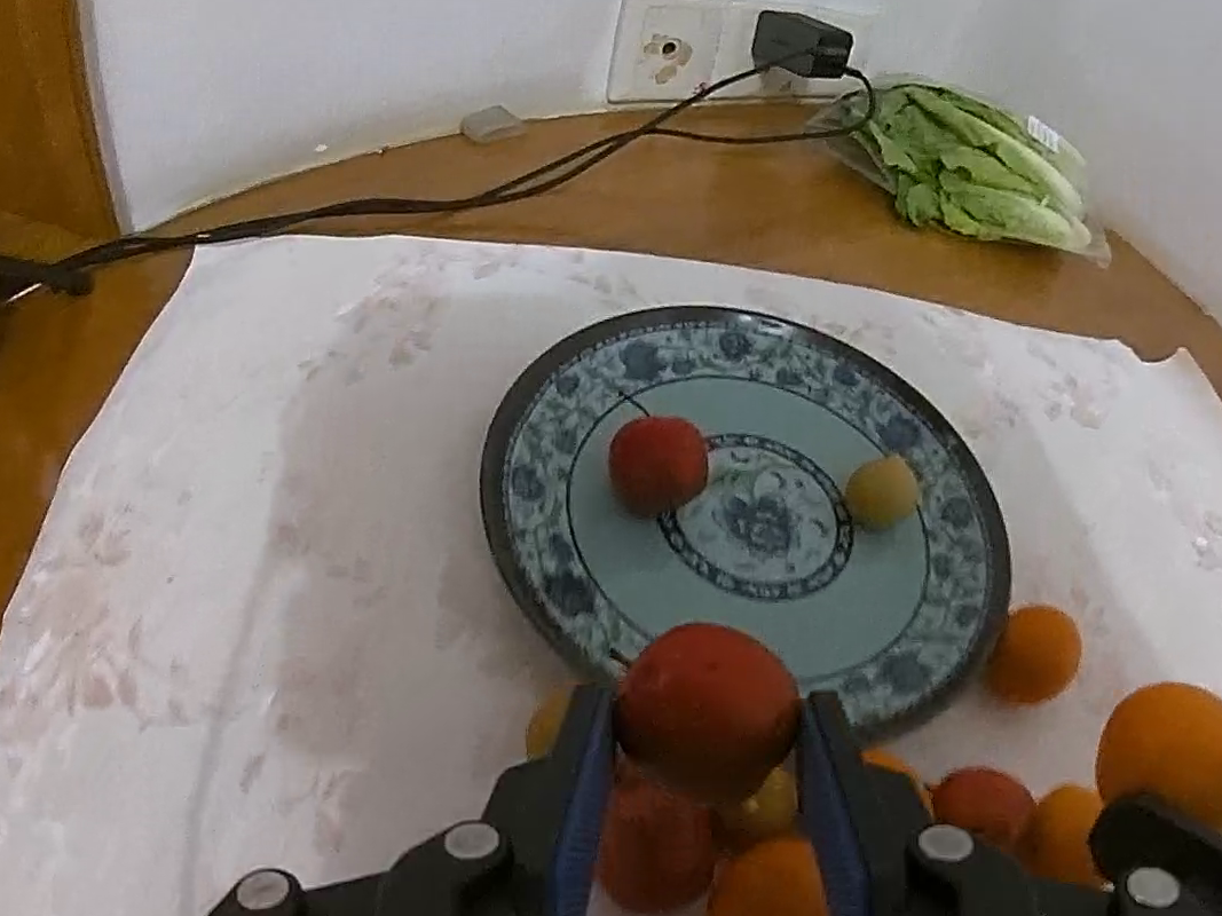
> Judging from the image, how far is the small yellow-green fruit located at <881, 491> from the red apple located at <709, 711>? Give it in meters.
0.139 m
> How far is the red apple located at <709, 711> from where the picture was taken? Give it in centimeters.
10.9 cm
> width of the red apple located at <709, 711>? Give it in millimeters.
30 mm
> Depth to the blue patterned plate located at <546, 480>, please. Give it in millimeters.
215 mm
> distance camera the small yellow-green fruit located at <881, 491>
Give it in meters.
0.228 m
